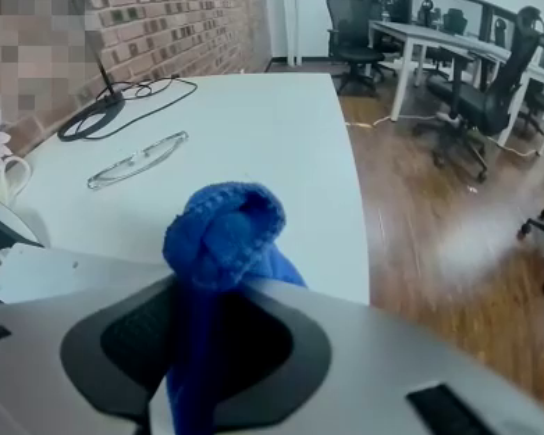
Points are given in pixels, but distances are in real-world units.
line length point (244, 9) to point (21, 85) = 207.5 cm
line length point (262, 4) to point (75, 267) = 334.0 cm
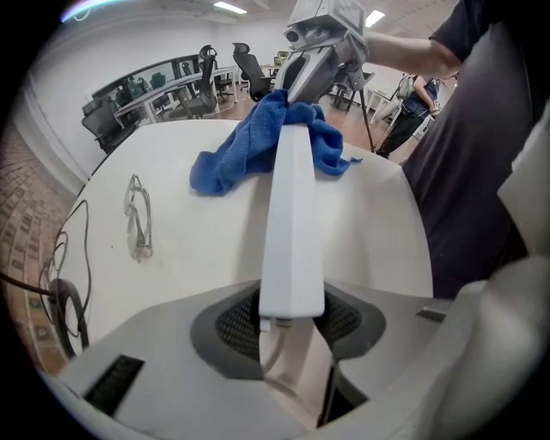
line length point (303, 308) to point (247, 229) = 9.1 cm
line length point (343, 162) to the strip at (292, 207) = 14.7 cm
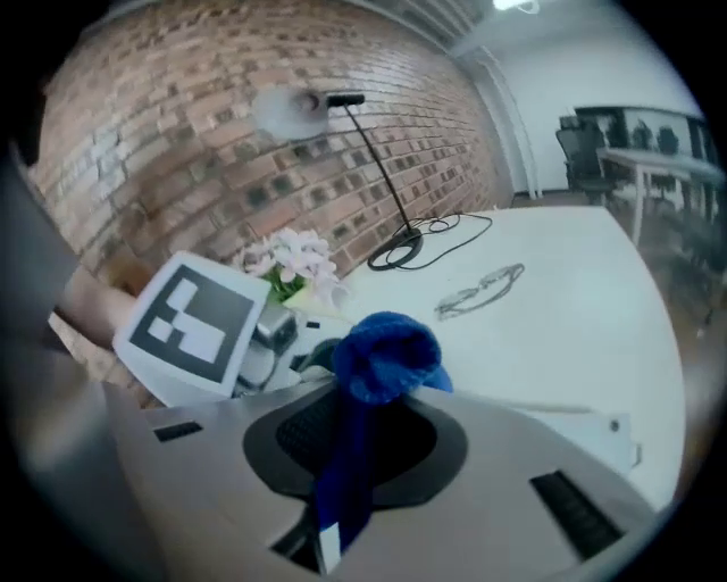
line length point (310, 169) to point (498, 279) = 47.3 cm
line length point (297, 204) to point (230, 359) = 40.1 cm
